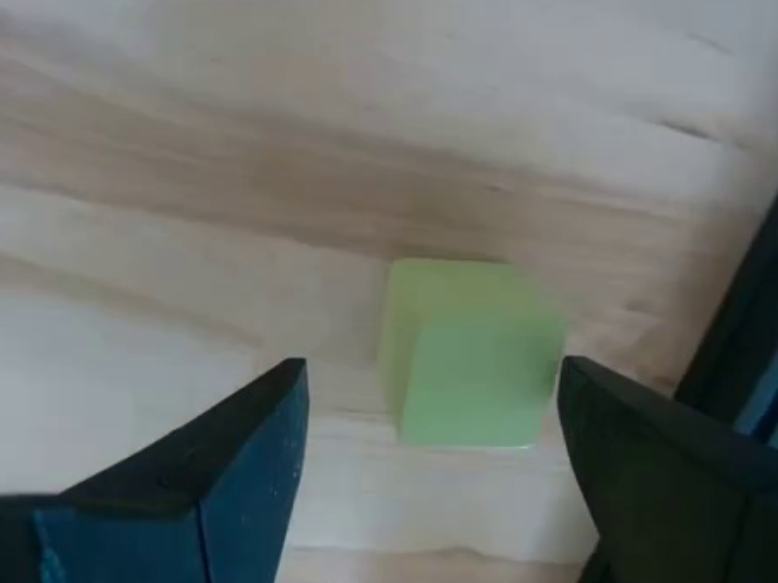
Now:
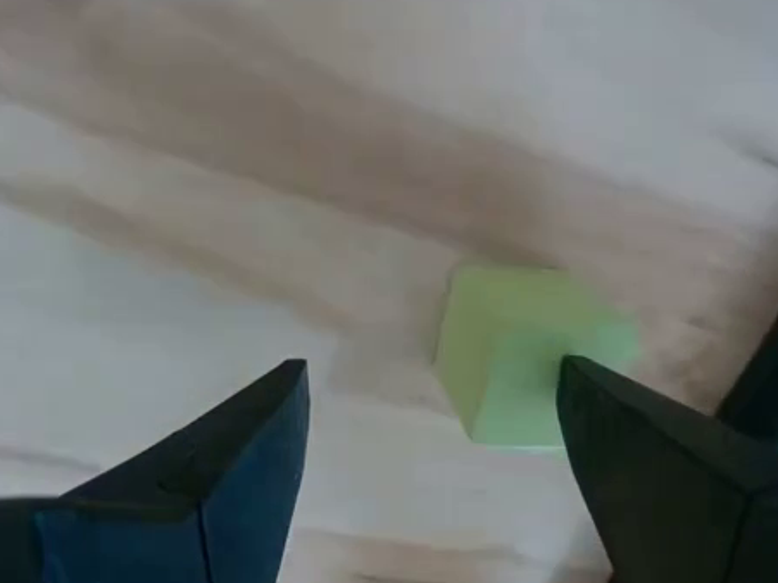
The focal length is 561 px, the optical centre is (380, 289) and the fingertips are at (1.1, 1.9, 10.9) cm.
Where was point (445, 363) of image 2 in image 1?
[386, 366]
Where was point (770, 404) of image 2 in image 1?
[722, 384]
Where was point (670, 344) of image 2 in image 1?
[611, 330]
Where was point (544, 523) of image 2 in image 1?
[510, 523]
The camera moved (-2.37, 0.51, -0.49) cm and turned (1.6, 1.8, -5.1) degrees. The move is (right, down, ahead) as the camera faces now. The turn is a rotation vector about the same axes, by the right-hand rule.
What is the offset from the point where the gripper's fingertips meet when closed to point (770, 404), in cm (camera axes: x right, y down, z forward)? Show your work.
In image 1: (722, 384)
Lens distortion: small
Without the rotation = (722, 384) rotated by (-1.6, -1.8, 5.1) degrees = (690, 427)
Disparity in x = 690 - 770 = -80 px
Pixels from centre = 690 - 380 = 310 px
Depth = (focal length * move right - pixels from centre * move ahead) / disparity = (561 * (-2.37) - 310 * (-0.49)) / (-80) = (-1329.57 - (-151.9)) / (-80) = -1177.67 / (-80) = 14.7 cm
Right of the camera = (x - centre x) * depth / focal length = (770 - 380) * 14.7 / 561 = 10.2 cm
Down from the camera = (y - centre y) * depth / focal length = (404 - 289) * 14.7 / 561 = 3.0 cm
From the fingertips = (right, down, depth) - fingertips = (10.2, 3.0, 14.7) - (1.1, 1.9, 10.9) = (9.1, 1.1, 3.8) cm
Between the fingers? no
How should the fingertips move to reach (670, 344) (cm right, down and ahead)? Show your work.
In image 1: (611, 330)
Lens distortion: small
Without the rotation = (611, 330) rotated by (-1.6, -1.8, 5.1) degrees = (586, 365)
Disparity in x = 586 - 670 = -84 px
Pixels from centre = 586 - 380 = 206 px
Depth = (focal length * move right - pixels from centre * move ahead) / disparity = (561 * (-2.37) - 206 * (-0.49)) / (-84) = (-1329.57 - (-100.94)) / (-84) = -1228.63 / (-84) = 14.6 cm
Right of the camera = (x - centre x) * depth / focal length = (670 - 380) * 14.6 / 561 = 7.5 cm
Down from the camera = (y - centre y) * depth / focal length = (344 - 289) * 14.6 / 561 = 1.4 cm
From the fingertips = (right, down, depth) - fingertips = (7.5, 1.4, 14.6) - (1.1, 1.9, 10.9) = (6.4, -0.5, 3.7) cm
Between the fingers? no
